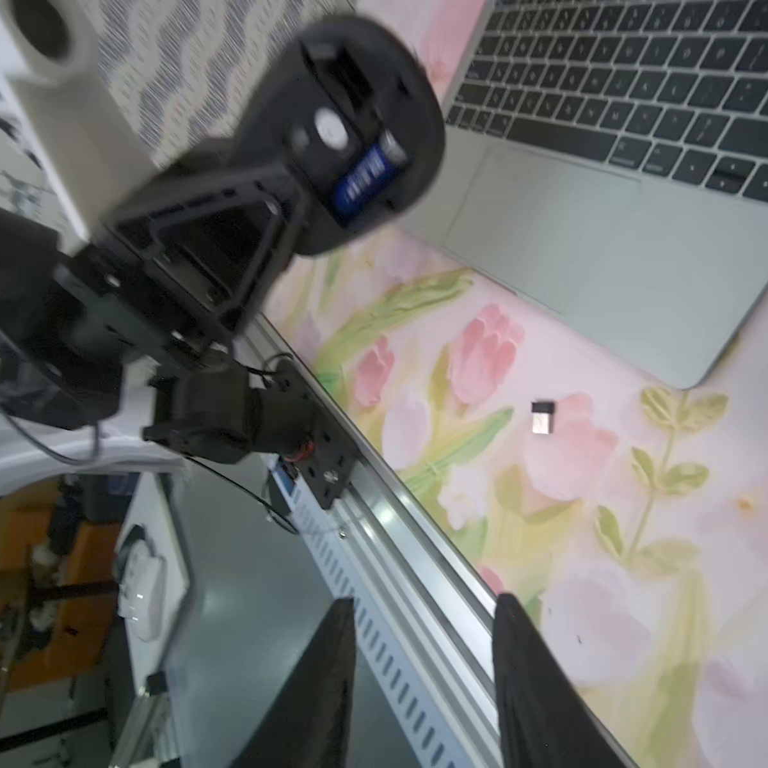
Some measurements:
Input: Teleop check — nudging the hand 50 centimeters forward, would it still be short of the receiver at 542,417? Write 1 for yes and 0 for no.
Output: 0
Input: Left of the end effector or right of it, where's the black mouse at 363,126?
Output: Left
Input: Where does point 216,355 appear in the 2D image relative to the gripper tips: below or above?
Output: Above
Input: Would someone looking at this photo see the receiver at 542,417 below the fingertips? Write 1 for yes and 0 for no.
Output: 0
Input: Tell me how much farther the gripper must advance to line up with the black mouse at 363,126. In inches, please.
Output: 4 inches
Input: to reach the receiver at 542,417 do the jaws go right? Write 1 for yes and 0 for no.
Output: 1
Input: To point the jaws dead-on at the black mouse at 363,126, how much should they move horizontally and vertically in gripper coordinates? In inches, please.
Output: Left 1 inch, up 4 inches
